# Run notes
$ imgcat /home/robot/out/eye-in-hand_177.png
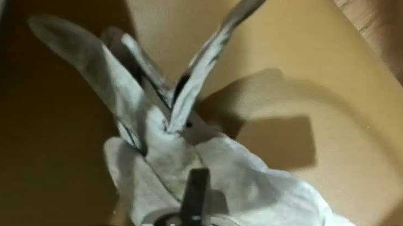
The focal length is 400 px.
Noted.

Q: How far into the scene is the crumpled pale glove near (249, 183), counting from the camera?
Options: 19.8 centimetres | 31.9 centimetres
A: 19.8 centimetres
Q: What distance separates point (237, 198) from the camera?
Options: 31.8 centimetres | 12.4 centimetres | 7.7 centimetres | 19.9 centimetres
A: 19.9 centimetres
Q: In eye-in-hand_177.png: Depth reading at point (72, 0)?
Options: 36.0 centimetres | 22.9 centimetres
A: 22.9 centimetres
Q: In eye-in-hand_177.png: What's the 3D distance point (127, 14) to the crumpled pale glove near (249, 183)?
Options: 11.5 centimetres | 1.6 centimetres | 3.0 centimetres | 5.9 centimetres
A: 11.5 centimetres
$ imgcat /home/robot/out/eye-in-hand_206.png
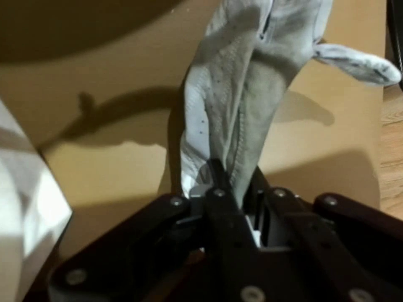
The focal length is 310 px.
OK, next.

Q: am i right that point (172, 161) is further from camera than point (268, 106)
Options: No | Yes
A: Yes
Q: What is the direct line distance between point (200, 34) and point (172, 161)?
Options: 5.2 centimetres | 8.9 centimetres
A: 8.9 centimetres
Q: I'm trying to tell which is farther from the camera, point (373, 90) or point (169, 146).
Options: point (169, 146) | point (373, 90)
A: point (373, 90)
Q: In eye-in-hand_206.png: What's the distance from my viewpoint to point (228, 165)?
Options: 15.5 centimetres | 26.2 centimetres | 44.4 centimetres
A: 15.5 centimetres
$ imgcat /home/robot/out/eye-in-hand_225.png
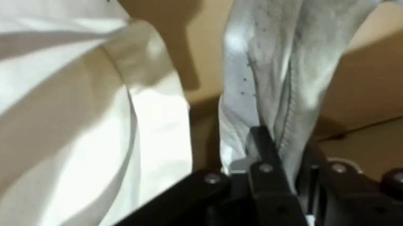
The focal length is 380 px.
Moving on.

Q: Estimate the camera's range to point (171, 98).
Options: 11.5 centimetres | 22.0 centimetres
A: 22.0 centimetres
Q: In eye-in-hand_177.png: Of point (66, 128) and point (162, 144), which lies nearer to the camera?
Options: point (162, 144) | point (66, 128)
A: point (162, 144)
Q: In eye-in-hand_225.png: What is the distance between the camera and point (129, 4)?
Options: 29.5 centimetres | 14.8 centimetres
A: 29.5 centimetres
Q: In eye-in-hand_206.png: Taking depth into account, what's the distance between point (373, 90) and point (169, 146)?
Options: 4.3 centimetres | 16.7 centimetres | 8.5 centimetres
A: 16.7 centimetres
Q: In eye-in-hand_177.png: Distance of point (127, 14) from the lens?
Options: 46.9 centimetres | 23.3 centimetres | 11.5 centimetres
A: 23.3 centimetres
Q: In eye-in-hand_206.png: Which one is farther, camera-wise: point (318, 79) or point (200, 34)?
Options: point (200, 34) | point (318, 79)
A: point (318, 79)
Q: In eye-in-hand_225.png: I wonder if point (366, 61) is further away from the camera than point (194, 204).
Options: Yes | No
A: Yes
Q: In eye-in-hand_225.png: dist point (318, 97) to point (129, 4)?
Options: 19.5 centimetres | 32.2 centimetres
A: 19.5 centimetres
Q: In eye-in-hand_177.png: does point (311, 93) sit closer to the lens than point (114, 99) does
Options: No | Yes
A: No
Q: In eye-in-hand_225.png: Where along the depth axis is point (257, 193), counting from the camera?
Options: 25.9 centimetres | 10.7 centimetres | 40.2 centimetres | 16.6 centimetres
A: 10.7 centimetres
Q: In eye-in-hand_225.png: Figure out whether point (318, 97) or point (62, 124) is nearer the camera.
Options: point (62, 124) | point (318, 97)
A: point (318, 97)
